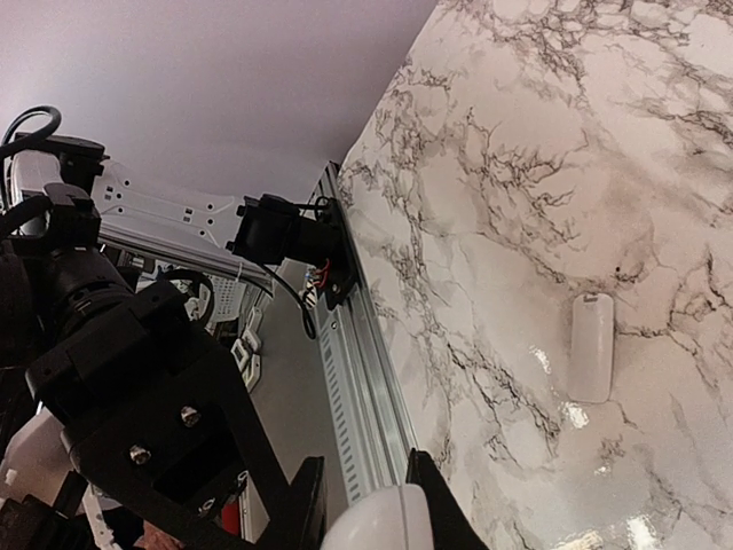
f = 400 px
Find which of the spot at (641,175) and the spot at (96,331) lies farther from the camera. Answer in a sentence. For the spot at (641,175) versus the spot at (96,331), the deeper object is the spot at (641,175).
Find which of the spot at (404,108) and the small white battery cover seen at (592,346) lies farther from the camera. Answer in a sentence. For the spot at (404,108) versus the small white battery cover seen at (592,346), the deeper object is the spot at (404,108).
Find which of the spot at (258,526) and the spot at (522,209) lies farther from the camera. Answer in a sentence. For the spot at (258,526) versus the spot at (522,209), the deeper object is the spot at (258,526).
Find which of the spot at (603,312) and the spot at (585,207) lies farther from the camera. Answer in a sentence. For the spot at (603,312) versus the spot at (585,207), the deeper object is the spot at (585,207).
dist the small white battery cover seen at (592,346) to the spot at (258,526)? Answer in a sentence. In the real scene, the small white battery cover seen at (592,346) and the spot at (258,526) are separated by 62.4 cm, point to point.
